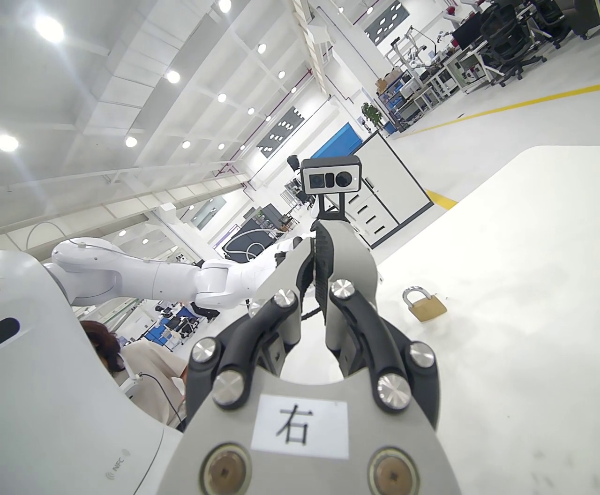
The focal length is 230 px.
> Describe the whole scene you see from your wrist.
A grey two-fingered gripper with a white label reaches out over a white table where a brass padlock lies. A white robot arm and a person are on the left, and a camera is mounted beyond the fingers. Behind them is a bright, high-ceilinged workspace with desks, office chairs, cabinets and yellow floor lines, all seen at a tilt.
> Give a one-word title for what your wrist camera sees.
Robotics
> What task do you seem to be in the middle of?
Reaching for a padlock, it seems.
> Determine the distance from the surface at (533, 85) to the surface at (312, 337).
12.9 feet
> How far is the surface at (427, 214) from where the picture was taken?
7.4 feet
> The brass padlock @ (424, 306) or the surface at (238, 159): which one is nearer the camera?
The brass padlock @ (424, 306)
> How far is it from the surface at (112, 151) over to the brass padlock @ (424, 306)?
16.9 feet
